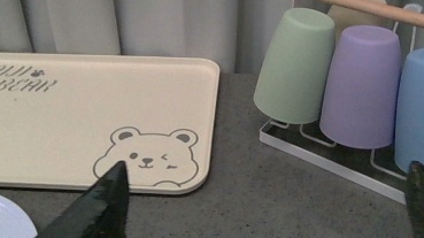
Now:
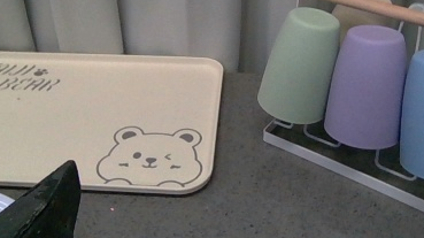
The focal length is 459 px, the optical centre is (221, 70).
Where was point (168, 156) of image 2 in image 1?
[164, 157]
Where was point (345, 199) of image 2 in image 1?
[340, 198]
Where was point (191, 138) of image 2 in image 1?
[187, 138]
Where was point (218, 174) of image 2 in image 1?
[215, 174]
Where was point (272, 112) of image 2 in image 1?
[268, 112]
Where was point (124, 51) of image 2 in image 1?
[121, 52]
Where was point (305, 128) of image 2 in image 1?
[300, 128]
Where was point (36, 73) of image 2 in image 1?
[32, 74]
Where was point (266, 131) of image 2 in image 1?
[262, 131]
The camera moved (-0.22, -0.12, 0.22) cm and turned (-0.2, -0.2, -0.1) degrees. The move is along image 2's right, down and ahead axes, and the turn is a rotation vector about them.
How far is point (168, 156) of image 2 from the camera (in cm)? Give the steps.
Match in image 1: (164, 157)
Lens distortion: small
Corrected for the turn = (164, 157) rotated by (0.2, 0.2, 0.1) degrees = (166, 155)
Disparity in x = 166 - 168 = -2 px, too small to triangulate
Depth ≈ 51.8 cm
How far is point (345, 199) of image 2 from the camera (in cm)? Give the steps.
Match in image 1: (340, 198)
Lens distortion: small
Corrected for the turn = (340, 198) rotated by (0.2, 0.2, 0.1) degrees = (341, 197)
Disparity in x = 341 - 345 = -4 px, too small to triangulate
Depth ≈ 46.7 cm
